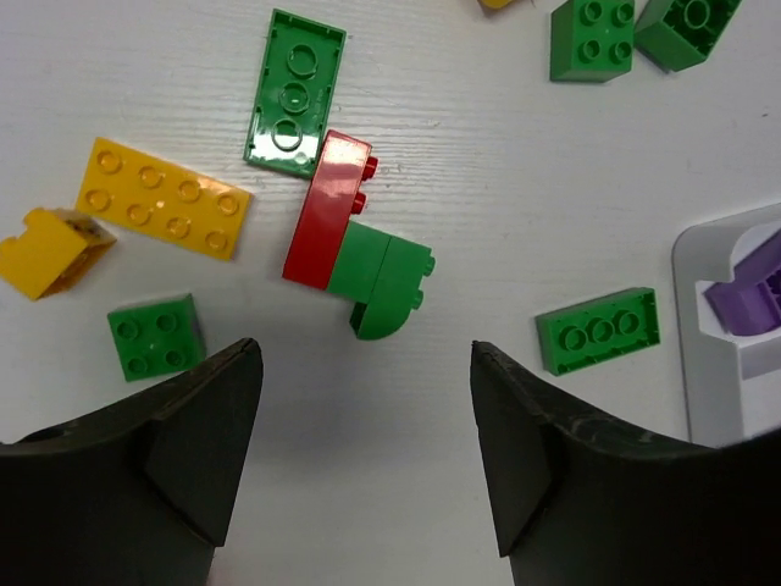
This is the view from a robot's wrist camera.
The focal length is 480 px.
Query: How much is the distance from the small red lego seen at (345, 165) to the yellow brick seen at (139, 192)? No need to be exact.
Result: 9 cm
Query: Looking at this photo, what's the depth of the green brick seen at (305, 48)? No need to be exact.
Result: 20 cm
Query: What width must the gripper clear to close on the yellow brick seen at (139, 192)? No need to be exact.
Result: 3 cm
